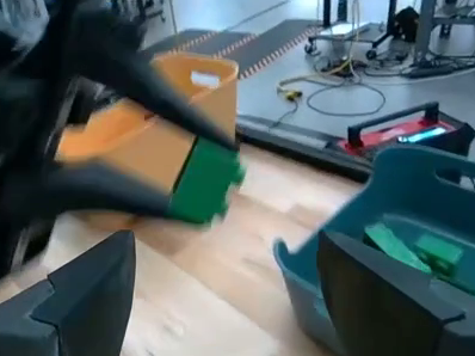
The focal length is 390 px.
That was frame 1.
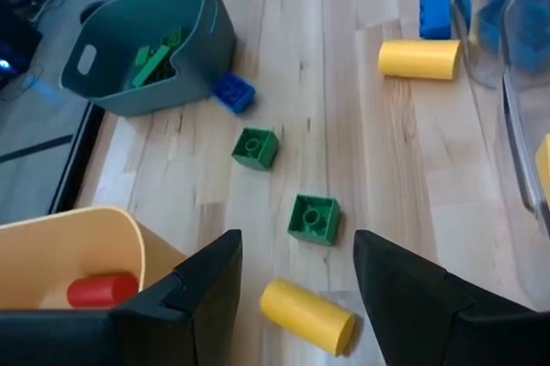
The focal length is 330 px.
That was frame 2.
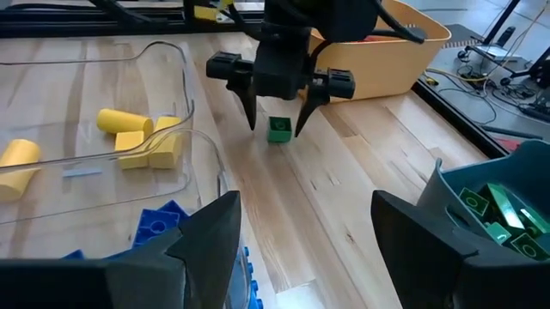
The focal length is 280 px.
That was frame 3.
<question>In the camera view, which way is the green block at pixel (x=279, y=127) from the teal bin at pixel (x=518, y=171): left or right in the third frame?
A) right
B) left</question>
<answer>B</answer>
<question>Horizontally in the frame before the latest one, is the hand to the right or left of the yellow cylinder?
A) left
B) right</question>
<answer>A</answer>
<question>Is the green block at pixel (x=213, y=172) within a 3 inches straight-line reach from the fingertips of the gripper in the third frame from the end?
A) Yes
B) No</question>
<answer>A</answer>
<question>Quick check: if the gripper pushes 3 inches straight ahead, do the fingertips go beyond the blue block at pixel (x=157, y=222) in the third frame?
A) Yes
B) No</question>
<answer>B</answer>
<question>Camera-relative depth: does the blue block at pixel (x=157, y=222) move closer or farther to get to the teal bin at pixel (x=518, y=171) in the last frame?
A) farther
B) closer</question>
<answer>A</answer>
